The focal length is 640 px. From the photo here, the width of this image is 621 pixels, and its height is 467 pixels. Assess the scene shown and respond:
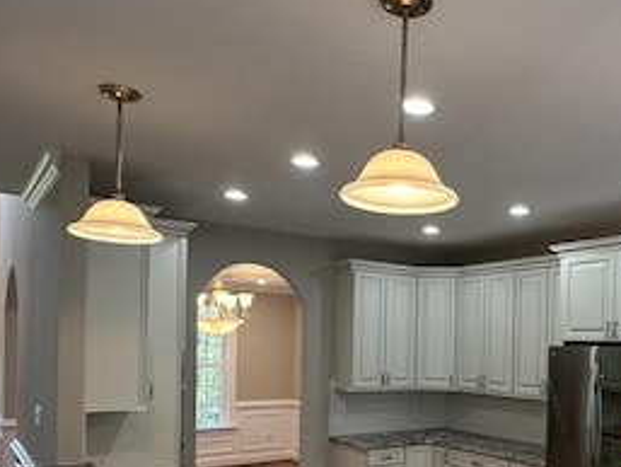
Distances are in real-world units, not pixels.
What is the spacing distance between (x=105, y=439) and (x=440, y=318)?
9.15 ft

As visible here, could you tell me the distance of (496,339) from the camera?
5.04 metres

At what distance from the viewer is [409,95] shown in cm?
248

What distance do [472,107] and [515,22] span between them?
2.15 feet

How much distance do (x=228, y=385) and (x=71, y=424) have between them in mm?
5818

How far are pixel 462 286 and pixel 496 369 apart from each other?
848 millimetres

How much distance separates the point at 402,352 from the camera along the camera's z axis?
5.47 m

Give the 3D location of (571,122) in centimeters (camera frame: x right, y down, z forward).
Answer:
(107, -46, 258)

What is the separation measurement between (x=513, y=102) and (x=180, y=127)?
147cm

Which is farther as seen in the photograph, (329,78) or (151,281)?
(151,281)

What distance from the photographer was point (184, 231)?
174 inches

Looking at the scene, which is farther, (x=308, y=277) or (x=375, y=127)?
(x=308, y=277)

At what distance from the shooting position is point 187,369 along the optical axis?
5.52 meters

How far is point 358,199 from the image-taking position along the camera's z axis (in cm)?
189

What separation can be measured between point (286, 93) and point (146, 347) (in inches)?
81.9

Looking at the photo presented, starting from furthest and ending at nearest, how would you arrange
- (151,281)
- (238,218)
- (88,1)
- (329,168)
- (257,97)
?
(238,218), (151,281), (329,168), (257,97), (88,1)

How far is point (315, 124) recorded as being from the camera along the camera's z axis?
2.93 meters

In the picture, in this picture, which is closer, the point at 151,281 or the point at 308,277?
the point at 151,281

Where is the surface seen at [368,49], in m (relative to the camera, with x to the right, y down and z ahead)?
(0.21, -0.56, 2.18)

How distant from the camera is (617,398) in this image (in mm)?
3555

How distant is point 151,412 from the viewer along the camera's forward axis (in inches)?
170

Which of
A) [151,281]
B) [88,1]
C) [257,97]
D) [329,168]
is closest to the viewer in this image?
[88,1]

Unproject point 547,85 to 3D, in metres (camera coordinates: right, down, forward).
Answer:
(0.85, -0.52, 2.28)
